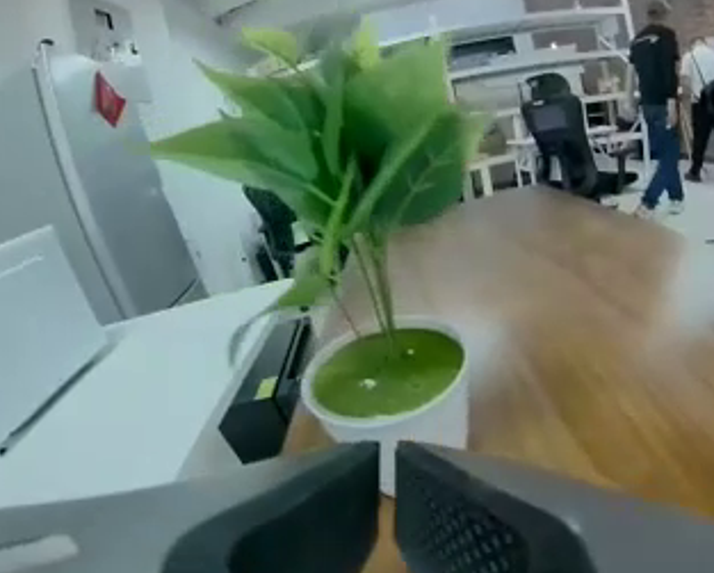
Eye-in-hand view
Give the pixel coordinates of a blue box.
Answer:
no blue box in view
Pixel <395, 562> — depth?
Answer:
17.9 centimetres
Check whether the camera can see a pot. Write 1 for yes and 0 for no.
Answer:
1
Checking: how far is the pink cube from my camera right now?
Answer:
not visible
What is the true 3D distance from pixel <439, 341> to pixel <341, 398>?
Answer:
7.3 centimetres
